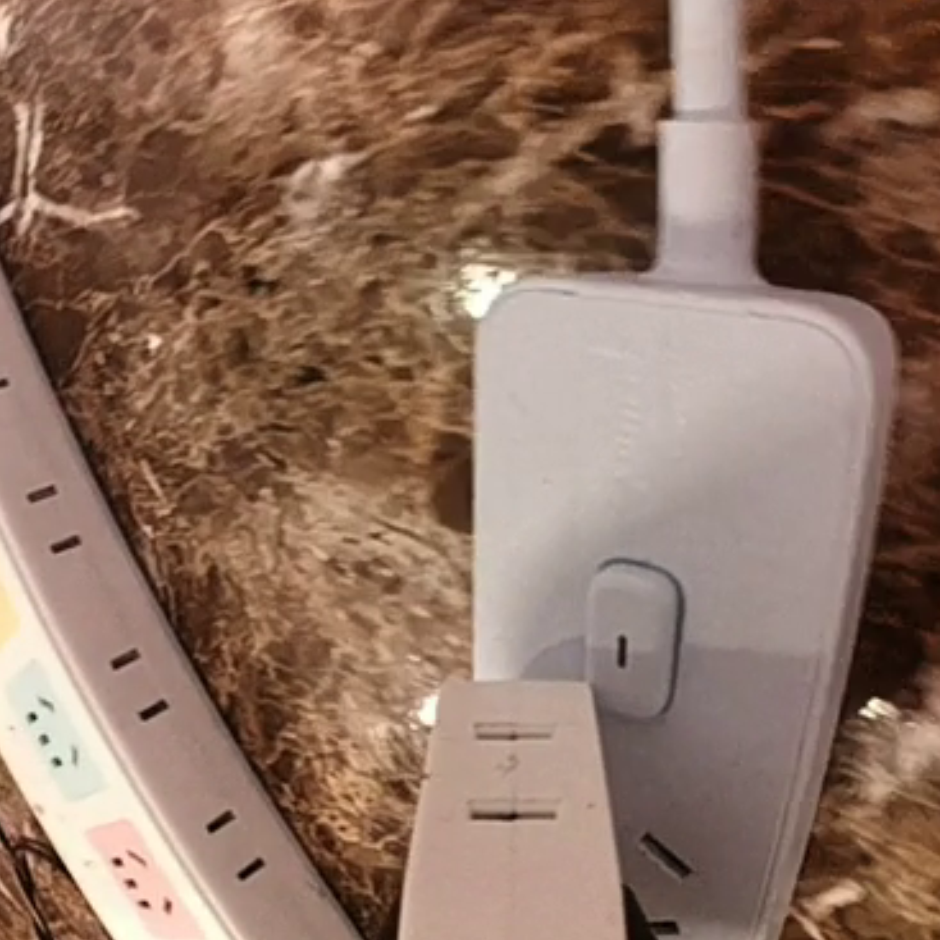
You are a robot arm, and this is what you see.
Is the white power strip at pixel (149, 800) lost if only the right half of the frame is kept?
Answer:
yes
To push the white power strip at pixel (149, 800) off the farther of the photo's left and right edges, which side of it do I poke, left or right?
Answer:
left
